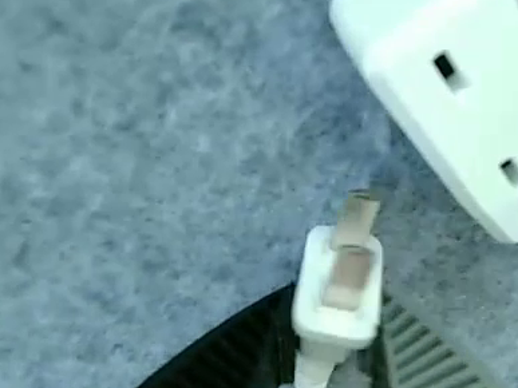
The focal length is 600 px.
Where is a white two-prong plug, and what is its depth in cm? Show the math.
Pixel: (340, 281)
Opposite edges: (295, 295), (380, 295)
Size in the image = 380 - 295 = 85 px
True size: about 1.6 cm
Distance = focal length * true size / size in the image = 600 * 1.6 / 85 = 11.3 cm
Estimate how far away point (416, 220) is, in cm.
11.8
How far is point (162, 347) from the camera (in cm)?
12.5
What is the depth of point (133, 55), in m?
0.088
